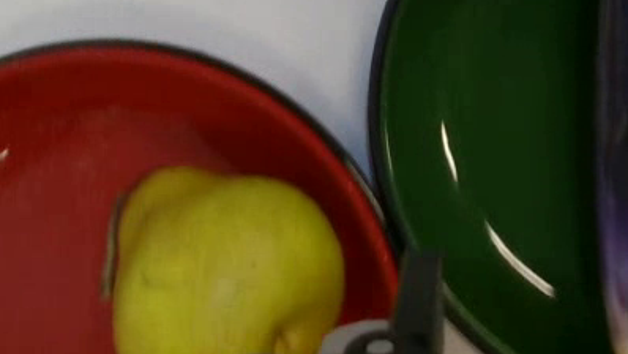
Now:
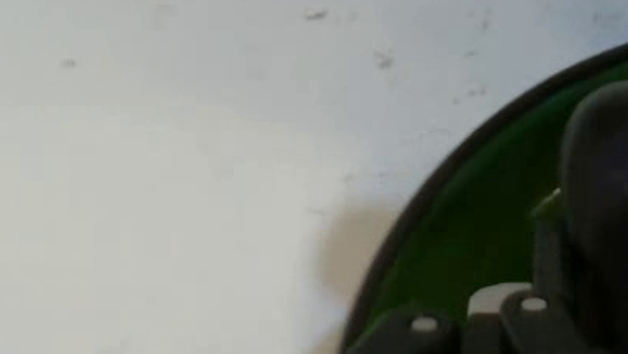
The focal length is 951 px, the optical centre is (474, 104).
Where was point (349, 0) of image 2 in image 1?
out of view
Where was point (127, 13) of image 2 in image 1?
out of view
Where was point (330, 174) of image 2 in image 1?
out of view
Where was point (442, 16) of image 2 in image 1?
out of view
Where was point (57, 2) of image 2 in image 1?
out of view
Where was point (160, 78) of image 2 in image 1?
out of view
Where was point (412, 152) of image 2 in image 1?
out of view
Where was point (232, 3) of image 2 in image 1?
out of view
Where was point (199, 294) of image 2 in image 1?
out of view
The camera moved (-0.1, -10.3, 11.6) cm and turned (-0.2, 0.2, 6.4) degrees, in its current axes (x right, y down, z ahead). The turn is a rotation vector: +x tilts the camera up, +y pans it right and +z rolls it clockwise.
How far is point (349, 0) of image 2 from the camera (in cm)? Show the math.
In image 1: out of view, so can't triangulate
Depth ≈ 27.9 cm
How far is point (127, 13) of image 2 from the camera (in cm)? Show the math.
In image 1: out of view, so can't triangulate
Depth ≈ 28.6 cm
